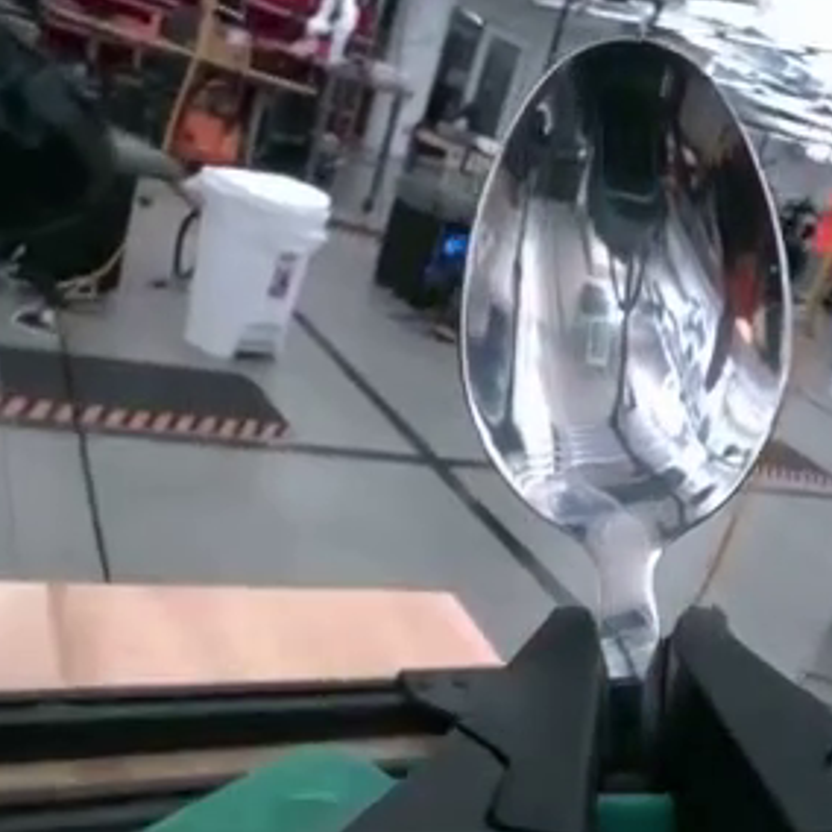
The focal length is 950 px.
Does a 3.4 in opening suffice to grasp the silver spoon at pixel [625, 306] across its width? yes
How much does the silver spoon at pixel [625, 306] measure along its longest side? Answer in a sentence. Taking its longest dimension, the silver spoon at pixel [625, 306] measures about 2.9 in.
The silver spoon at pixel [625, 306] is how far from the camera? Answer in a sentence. From the lens, the silver spoon at pixel [625, 306] is about 4.5 in away.
